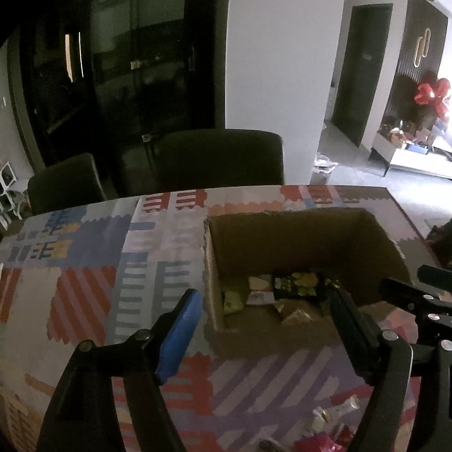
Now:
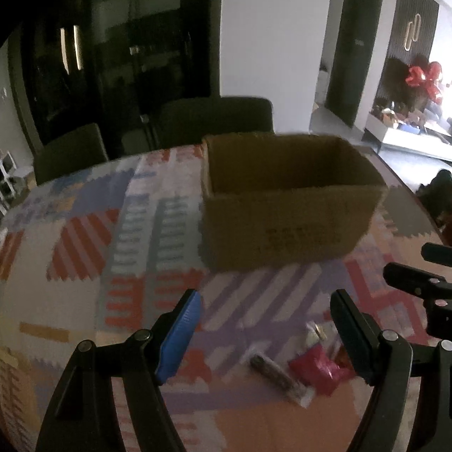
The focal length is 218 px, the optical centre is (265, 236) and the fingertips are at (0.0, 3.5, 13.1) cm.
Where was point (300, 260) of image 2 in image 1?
[311, 346]
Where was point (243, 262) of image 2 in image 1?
[252, 350]
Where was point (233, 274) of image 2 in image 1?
[242, 362]
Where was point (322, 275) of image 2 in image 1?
[333, 358]
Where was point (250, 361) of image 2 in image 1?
[259, 444]
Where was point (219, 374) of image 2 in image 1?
out of view
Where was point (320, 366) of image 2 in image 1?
[324, 451]
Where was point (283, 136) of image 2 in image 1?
[301, 211]
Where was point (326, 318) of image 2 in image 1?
[333, 403]
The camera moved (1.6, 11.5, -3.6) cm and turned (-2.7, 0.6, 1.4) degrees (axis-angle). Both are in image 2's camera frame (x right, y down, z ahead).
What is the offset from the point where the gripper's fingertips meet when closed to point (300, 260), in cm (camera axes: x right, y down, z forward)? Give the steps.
Same point in image 1: (311, 346)
Lens distortion: too large to triangulate
Depth ≈ 33.8 cm
Right of the camera ≈ 5.4 cm
Down from the camera ≈ 3.9 cm
Offset = (right, down, depth) - fingertips = (5.4, 3.9, 33.8) - (0.0, 3.5, 13.1) = (5.4, 0.4, 20.7) cm
Would the fingertips close on that exact spot? no
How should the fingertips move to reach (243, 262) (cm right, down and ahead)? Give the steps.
Same point in image 1: (252, 350)
Lens distortion: too large to triangulate
Depth ≈ 31.1 cm
Right of the camera ≈ -3.3 cm
Down from the camera ≈ 3.8 cm
Offset = (right, down, depth) - fingertips = (-3.3, 3.8, 31.1) - (0.0, 3.5, 13.1) = (-3.3, 0.3, 18.0) cm
Would the fingertips close on that exact spot? no
